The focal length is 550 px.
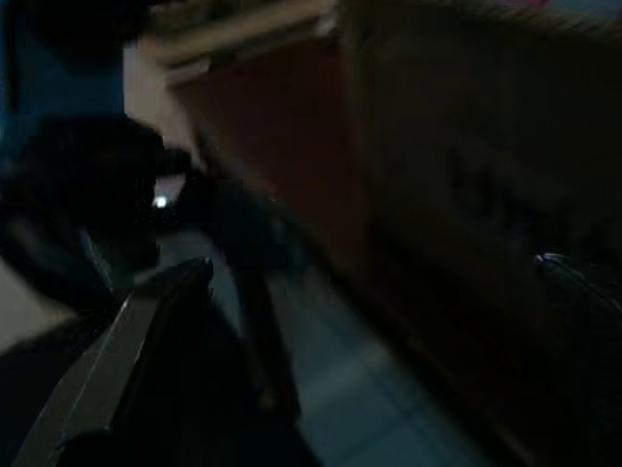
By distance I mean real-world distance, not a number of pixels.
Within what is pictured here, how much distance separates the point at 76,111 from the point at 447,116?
0.16 metres

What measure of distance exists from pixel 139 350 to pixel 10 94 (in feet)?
0.57

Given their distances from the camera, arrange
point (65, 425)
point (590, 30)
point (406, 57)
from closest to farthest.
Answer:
1. point (65, 425)
2. point (590, 30)
3. point (406, 57)

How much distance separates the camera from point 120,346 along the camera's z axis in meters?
0.08

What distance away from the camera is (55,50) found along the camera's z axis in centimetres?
20.6

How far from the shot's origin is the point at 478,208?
270 millimetres

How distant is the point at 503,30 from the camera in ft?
0.66

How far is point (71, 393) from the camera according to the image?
0.07 m

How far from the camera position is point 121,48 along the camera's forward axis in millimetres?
220

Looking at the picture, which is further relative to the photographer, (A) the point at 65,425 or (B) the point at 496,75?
(B) the point at 496,75

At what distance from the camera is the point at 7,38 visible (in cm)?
19.6

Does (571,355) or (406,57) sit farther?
(406,57)

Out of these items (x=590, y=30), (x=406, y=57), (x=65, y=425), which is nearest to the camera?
(x=65, y=425)

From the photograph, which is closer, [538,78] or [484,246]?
[538,78]

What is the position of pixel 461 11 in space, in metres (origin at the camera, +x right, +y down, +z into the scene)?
(0.060, -0.089, 0.213)

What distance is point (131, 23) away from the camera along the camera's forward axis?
211 millimetres

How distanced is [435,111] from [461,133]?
0.02 metres

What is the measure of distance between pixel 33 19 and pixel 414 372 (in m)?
0.26

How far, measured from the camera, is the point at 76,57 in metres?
0.21

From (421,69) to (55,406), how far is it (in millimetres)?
222

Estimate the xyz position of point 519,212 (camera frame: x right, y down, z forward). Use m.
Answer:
(0.094, -0.010, 0.245)

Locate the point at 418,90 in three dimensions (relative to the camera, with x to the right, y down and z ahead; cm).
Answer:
(5.3, -7.0, 26.2)
